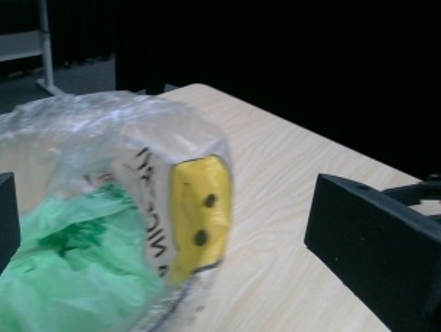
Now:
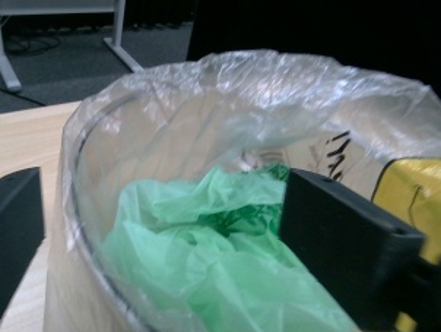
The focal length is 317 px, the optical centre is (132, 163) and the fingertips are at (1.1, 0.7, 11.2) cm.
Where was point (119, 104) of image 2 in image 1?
out of view
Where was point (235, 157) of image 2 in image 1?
[69, 183]
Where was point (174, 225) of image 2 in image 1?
[23, 254]
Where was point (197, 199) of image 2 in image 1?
[32, 227]
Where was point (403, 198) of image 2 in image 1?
[181, 194]
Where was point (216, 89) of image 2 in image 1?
[22, 134]
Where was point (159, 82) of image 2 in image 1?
out of view
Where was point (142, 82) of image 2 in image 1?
out of view
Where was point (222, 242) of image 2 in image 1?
[57, 259]
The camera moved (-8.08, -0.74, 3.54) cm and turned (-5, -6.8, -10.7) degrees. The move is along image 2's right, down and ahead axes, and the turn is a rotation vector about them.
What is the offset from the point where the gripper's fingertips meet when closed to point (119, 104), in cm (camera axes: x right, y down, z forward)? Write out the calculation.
Match in image 1: out of view, so can't triangulate
Depth ≈ 15.5 cm
Right of the camera = (x - centre x) × depth / focal length = (119 - 132) × 15.5 / 317 = -0.6 cm
Down from the camera = (y - centre y) × depth / focal length = (104 - 163) × 15.5 / 317 = -2.9 cm
Offset = (right, down, depth) - fingertips = (-0.6, -2.9, 15.5) - (1.1, 0.7, 11.2) = (-1.7, -3.6, 4.3) cm
Between the fingers? no
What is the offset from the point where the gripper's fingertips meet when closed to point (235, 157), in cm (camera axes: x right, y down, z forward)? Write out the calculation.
Match in image 1: (69, 183)
Lens distortion: small
With the camera's turn undone = (69, 183) rotated by (5, 6.8, 10.7) degrees = (107, 147)
Parallax in x = 107 - 235 = -128 px
Pixels from centre = 107 - 132 = -25 px
Depth = (focal length × move right - pixels from centre × move ahead) / parallax = (317 × (-8.08) - (-25) × 3.54) / (-128) = (-2561.36 - (-88.5)) / (-128) = -2472.86 / (-128) = 19.3 cm
Right of the camera = (x - centre x) × depth / focal length = (235 - 132) × 19.3 / 317 = 6.3 cm
Down from the camera = (y - centre y) × depth / focal length = (157 - 163) × 19.3 / 317 = -0.4 cm
Offset = (right, down, depth) - fingertips = (6.3, -0.4, 19.3) - (1.1, 0.7, 11.2) = (5.2, -1.1, 8.1) cm
Between the fingers? no
